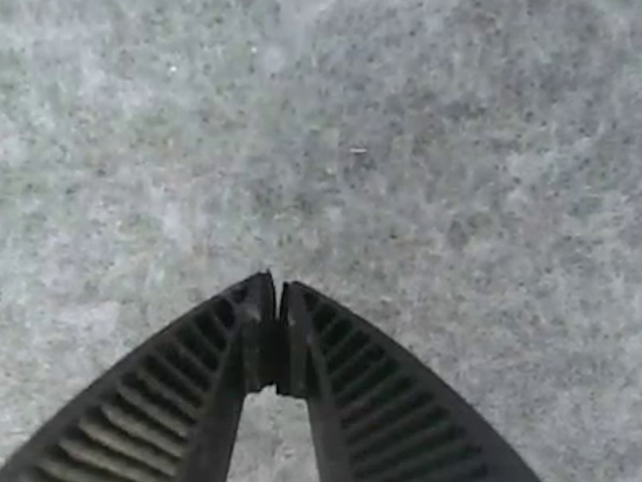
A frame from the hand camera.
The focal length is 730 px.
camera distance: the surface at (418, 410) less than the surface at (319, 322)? Yes.
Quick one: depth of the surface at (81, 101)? Roughly 0.13m.
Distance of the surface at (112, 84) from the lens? Roughly 0.13m.
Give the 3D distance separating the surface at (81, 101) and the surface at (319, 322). Roughly 0.06m.
